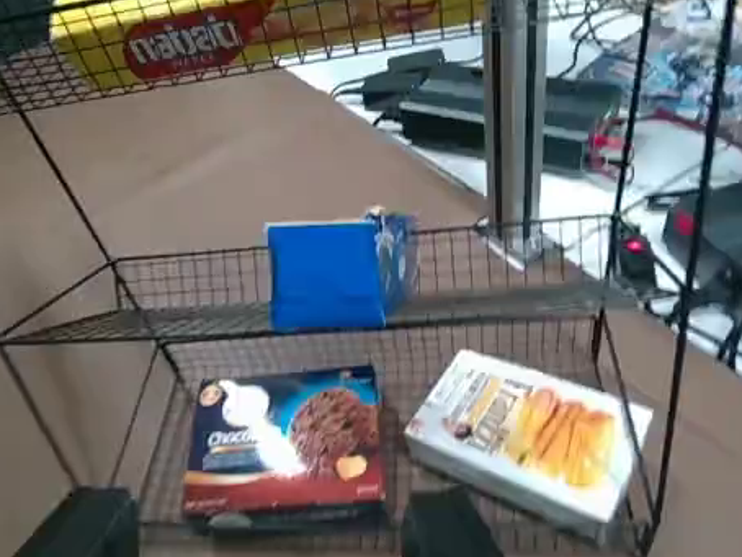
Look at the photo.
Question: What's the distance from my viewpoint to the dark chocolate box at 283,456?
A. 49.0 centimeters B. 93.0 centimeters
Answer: A

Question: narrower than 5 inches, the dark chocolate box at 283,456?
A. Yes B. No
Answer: B

